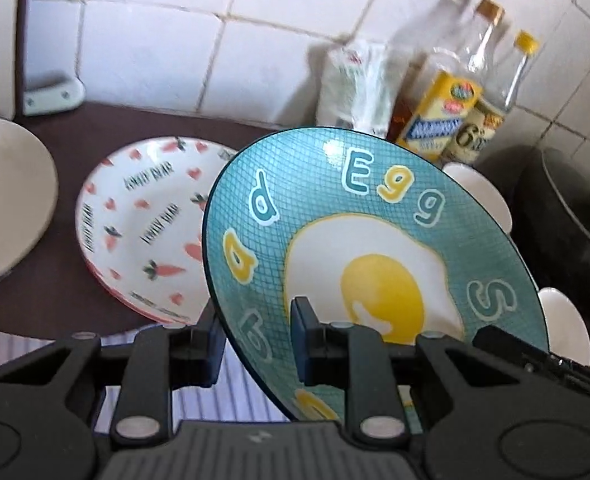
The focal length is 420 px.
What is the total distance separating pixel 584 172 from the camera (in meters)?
0.625

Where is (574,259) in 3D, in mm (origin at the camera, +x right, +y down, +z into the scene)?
(416, 35, 518)

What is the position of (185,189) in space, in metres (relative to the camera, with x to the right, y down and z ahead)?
(-0.103, -0.048, 0.382)

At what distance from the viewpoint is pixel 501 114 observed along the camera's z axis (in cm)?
50.2

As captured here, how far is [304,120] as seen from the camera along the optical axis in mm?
531

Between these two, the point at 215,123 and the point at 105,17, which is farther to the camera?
the point at 215,123

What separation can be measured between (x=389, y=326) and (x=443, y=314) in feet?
0.120

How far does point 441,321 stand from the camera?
21.0 centimetres

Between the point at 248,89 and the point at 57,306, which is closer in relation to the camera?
the point at 57,306

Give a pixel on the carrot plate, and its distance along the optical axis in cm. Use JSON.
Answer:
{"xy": [146, 233], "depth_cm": 34.0}

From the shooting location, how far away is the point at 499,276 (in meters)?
0.218

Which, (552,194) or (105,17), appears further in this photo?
(552,194)

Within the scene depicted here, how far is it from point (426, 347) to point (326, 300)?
0.101 m

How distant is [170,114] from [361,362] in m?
0.431

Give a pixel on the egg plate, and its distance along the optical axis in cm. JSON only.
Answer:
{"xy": [370, 249], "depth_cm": 22.1}

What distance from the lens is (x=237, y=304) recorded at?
0.153m

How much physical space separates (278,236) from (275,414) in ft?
0.544

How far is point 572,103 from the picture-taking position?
2.019ft

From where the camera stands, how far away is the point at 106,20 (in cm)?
35.2

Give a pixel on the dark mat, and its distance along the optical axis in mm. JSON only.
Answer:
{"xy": [69, 126], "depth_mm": 381}
